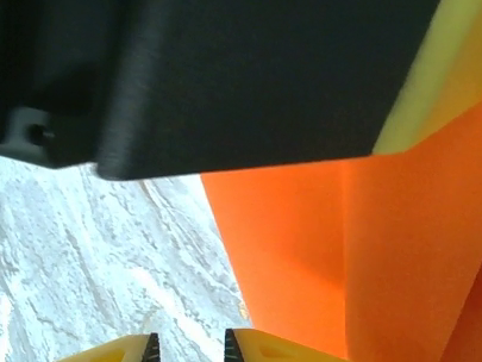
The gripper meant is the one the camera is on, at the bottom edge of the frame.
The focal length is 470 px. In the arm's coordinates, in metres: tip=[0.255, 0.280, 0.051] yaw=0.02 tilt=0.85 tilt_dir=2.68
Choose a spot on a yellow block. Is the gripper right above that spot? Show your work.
Yellow block: at (480, 20)
Going straight down, the gripper lands at: (298, 302)
Gap right in the picture ≈ 0.048 m
Gap up in the picture ≈ 0.056 m
Picture right, in the arm's axes = (cos(yaw), sin(yaw)) = (cos(0.02), sin(0.02)) = (1.000, 0.020)
Picture up, in the arm's axes = (-sin(yaw), cos(yaw)) = (-0.020, 1.000)
Move = gap right × picture right + gap up × picture up = 0.048 × (1.000, 0.020) + 0.056 × (-0.020, 1.000) = (0.047, 0.057) m
Goal = tip + move = (0.255, 0.280) + (0.047, 0.057) = (0.302, 0.337) m
Distance to move = √(0.047² + 0.057²) = 0.074 m
Lined up (within 0.02 m)? 0.074 ≥ 0.02, so no
